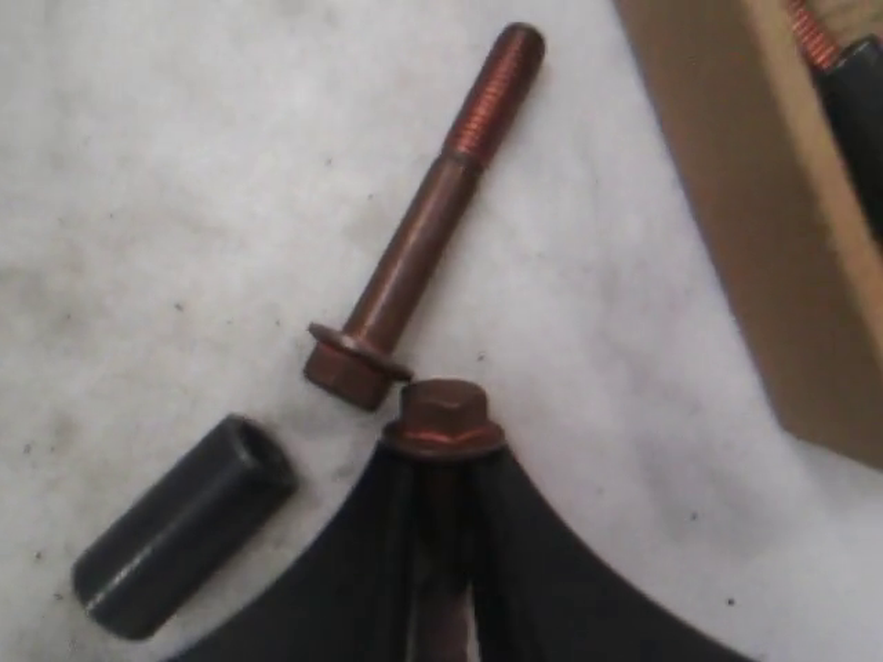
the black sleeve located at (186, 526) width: 1.8 cm
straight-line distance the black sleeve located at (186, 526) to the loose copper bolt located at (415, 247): 5.9 cm
